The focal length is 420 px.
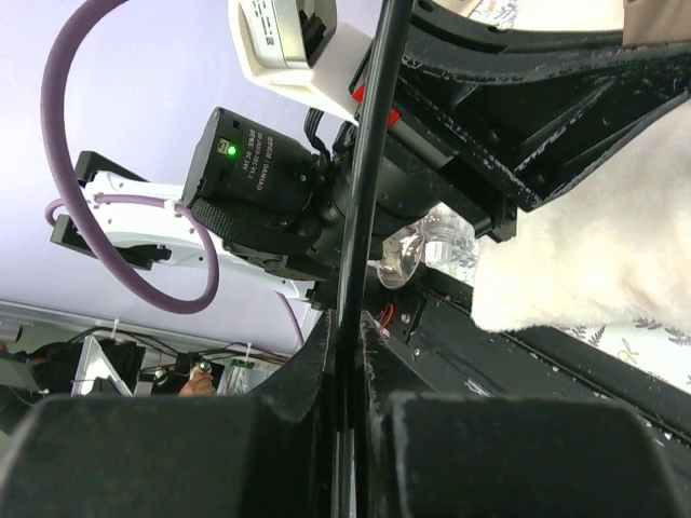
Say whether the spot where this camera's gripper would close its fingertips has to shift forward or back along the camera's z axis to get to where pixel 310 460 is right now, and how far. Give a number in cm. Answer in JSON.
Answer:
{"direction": "back", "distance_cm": 9.6}

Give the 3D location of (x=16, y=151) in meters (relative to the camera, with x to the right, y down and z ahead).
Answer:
(-0.559, -0.188, 0.701)

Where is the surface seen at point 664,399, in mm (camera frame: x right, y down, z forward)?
(227, 98, 301)

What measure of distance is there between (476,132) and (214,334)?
822 mm

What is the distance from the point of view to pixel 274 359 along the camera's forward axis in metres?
0.937

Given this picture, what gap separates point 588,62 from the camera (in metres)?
0.152

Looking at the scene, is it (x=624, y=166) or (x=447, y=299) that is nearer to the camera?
(x=624, y=166)

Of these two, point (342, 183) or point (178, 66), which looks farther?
point (178, 66)

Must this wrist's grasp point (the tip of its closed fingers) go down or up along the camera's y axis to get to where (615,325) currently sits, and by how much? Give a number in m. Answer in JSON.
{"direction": "down", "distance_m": 0.031}

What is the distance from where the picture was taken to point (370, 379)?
0.084 metres

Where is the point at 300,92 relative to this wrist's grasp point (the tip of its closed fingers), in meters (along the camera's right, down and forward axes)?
(-0.018, -0.089, 0.022)

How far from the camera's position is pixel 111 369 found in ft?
2.476

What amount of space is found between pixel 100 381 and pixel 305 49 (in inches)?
31.01

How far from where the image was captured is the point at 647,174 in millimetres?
245

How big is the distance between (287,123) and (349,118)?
28.14 inches

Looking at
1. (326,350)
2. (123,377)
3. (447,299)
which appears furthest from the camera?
(123,377)

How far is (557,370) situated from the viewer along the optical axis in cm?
37.9

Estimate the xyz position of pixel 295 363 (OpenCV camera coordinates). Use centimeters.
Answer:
(-1.2, 2.2, 9.4)

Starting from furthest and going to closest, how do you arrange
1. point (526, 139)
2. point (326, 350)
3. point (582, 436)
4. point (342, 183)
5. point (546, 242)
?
point (546, 242)
point (342, 183)
point (526, 139)
point (326, 350)
point (582, 436)

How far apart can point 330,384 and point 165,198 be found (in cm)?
32.8

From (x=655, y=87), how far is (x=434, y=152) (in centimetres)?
8.4

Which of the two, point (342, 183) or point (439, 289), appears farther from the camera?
point (439, 289)

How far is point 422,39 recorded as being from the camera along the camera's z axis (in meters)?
0.163

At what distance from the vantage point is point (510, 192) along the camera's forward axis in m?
0.185

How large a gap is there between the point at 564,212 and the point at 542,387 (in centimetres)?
18.5

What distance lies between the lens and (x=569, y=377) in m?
0.367

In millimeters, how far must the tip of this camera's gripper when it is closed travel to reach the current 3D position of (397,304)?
490
